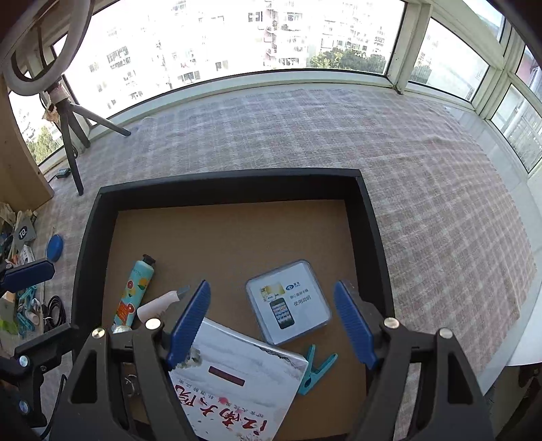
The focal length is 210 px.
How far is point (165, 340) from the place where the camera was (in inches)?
2.54

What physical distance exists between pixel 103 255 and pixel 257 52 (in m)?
0.492

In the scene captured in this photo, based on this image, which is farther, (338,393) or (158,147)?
(158,147)

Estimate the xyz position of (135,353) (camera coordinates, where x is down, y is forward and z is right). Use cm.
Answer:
(4.6, 5.2, -4.9)

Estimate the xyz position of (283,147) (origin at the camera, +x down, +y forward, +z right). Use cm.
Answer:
(-12.2, 30.7, 1.8)

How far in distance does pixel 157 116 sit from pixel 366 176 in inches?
17.06

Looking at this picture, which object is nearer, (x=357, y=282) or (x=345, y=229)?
(x=357, y=282)

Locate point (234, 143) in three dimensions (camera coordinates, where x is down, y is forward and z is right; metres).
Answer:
(-0.131, 0.311, -0.059)

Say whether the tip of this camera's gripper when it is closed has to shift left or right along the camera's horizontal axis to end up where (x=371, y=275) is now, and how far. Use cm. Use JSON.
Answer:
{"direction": "right", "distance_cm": 9.9}

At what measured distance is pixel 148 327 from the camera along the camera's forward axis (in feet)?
0.221

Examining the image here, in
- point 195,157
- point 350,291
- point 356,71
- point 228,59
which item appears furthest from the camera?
point 356,71

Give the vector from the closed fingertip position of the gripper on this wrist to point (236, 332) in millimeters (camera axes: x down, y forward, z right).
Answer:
(58, 36, -33)

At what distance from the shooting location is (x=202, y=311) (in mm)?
97

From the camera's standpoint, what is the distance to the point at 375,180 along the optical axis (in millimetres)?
282

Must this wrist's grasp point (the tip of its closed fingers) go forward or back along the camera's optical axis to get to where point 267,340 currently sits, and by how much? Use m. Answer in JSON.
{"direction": "forward", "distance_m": 0.039}

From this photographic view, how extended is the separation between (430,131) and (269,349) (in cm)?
55.6

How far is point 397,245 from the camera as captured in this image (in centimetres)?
23.6

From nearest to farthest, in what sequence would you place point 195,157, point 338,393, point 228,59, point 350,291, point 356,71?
point 350,291, point 338,393, point 195,157, point 228,59, point 356,71

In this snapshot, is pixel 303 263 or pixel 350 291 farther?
pixel 303 263

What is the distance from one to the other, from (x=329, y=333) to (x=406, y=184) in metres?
0.256

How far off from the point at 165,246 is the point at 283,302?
0.155 meters

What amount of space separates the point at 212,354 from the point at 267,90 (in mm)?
479

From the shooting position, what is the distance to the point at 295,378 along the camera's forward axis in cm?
13.9

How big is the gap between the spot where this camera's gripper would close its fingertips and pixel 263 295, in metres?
0.063

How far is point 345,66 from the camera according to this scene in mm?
416

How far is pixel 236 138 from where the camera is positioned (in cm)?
31.6

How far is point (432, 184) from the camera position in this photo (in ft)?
0.934
